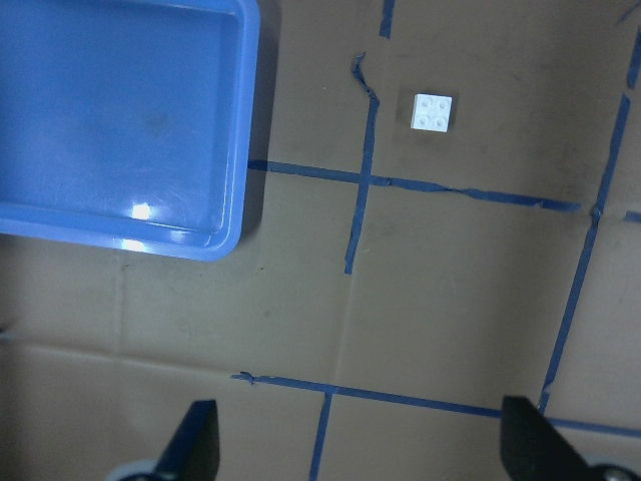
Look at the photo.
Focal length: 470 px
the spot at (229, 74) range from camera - 45.3 cm
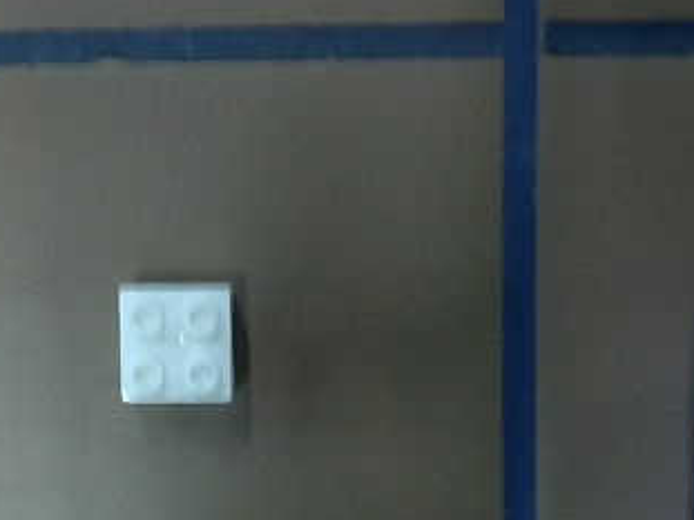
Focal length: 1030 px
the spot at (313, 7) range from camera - 31.3 cm
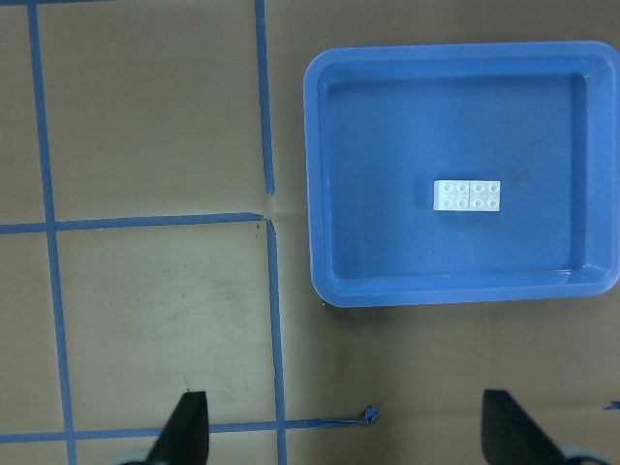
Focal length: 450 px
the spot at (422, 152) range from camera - 49.1 cm
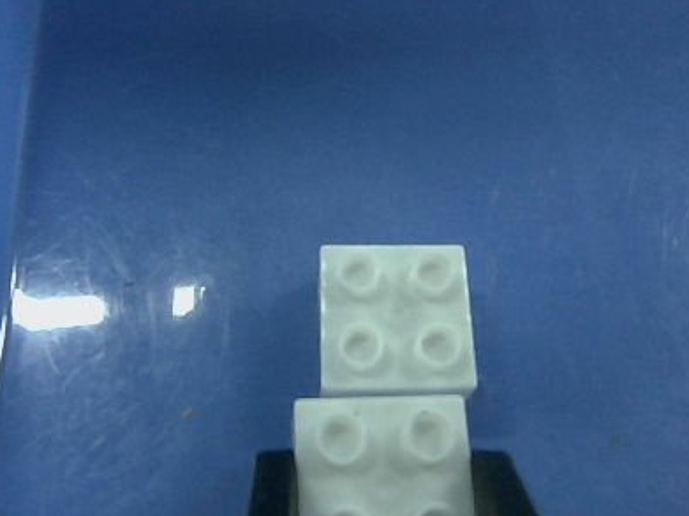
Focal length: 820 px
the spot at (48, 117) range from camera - 21.5 cm
